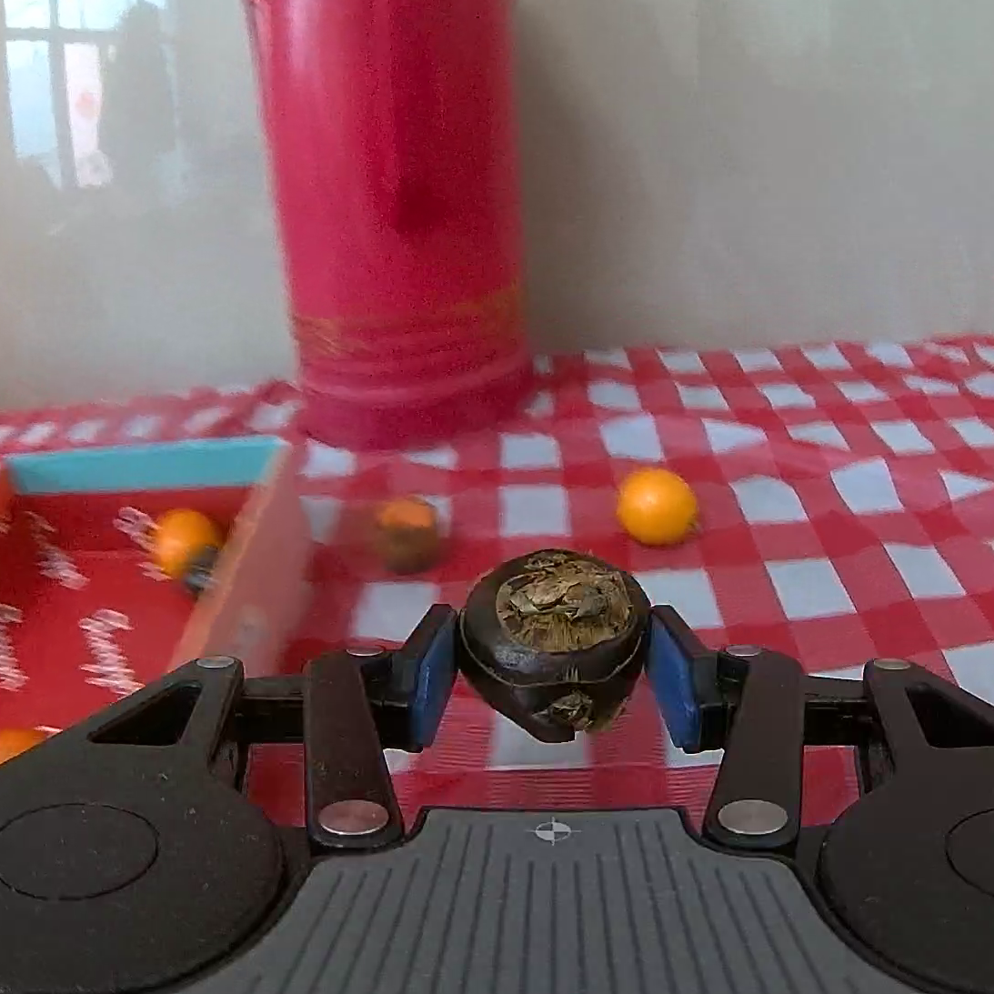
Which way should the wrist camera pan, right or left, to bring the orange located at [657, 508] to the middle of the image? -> Right
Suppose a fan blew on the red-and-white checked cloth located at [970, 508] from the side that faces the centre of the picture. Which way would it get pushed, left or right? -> Right
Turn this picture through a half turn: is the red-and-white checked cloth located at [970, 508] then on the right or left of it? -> Left
